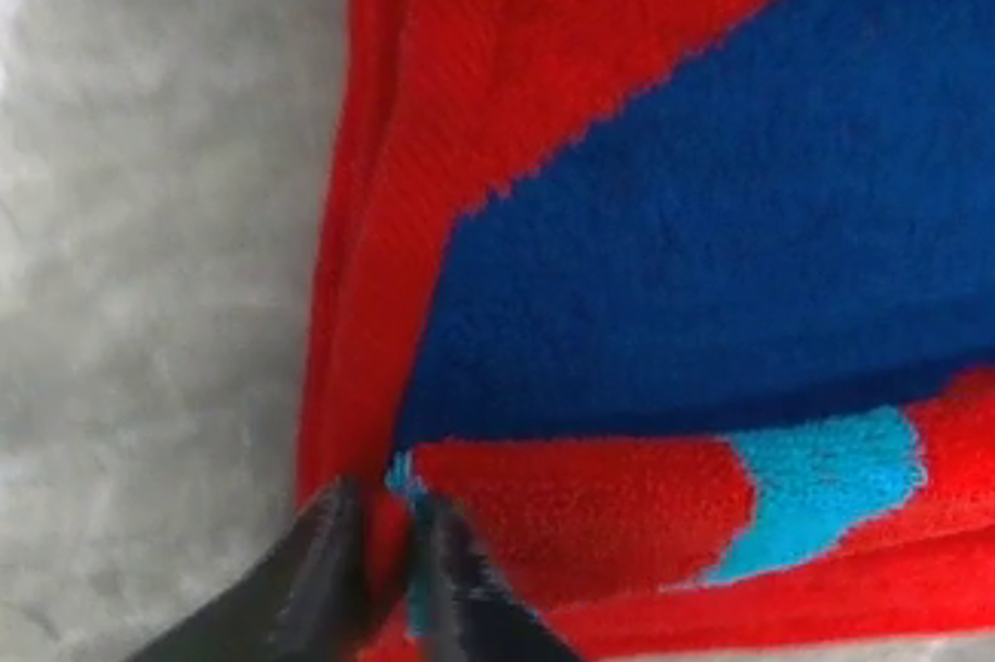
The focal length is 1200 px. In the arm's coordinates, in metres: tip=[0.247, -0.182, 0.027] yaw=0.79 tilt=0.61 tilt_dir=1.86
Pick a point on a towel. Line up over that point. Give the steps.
Towel: pixel (871, 208)
Spot straight below the gripper: (382, 510)
Offset right in the picture ≈ 0.069 m
Offset up in the picture ≈ 0.034 m
Picture right, in the arm's axes = (cos(yaw), sin(yaw)) = (cos(0.79), sin(0.79)) = (0.704, 0.710)
Picture up, in the arm's axes = (-sin(yaw), cos(yaw)) = (-0.710, 0.704)
Move = offset right · picture right + offset up · picture up = 0.069 · (0.704, 0.710) + 0.034 · (-0.710, 0.704) = (0.024, 0.073) m
New position = tip + move = (0.247, -0.182) + (0.024, 0.073) = (0.271, -0.109) m
Length of the move = √(0.024² + 0.073²) = 0.077 m
Lined up to begin with (within 0.02 m)? 0.077 ≥ 0.02, so no
